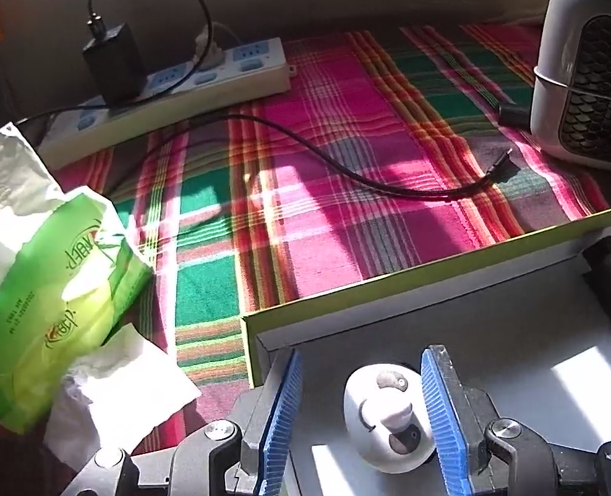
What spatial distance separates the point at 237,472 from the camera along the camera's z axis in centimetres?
7.2

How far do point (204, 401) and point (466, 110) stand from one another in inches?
10.53

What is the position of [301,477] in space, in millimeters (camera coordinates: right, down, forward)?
(-4, 92, 135)

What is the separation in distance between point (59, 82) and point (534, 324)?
58.3 centimetres

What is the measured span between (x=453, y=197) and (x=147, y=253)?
0.619ft

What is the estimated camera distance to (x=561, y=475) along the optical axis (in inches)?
2.19

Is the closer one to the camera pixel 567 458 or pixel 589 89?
pixel 567 458

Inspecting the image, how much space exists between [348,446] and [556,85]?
8.87 inches

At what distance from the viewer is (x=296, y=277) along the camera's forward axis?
194 mm

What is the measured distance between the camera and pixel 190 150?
28.1 centimetres

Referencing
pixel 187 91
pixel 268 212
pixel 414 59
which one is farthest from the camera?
pixel 414 59

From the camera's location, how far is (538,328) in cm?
15.3

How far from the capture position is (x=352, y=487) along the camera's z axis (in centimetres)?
12.9

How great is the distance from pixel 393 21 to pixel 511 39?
0.473 feet

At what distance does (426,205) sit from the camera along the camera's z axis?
0.687ft

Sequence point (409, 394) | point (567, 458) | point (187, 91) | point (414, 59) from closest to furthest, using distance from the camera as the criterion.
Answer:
point (567, 458), point (409, 394), point (187, 91), point (414, 59)

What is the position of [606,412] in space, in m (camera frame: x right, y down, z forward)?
(0.134, 0.076, 0.121)

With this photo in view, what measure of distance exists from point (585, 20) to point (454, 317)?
179mm

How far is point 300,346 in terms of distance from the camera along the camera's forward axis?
0.17 meters

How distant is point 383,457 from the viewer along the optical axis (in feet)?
0.40

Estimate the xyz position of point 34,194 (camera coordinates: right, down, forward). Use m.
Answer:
(-0.152, -0.030, 0.171)

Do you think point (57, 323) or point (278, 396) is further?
point (57, 323)

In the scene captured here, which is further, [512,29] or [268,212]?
[512,29]
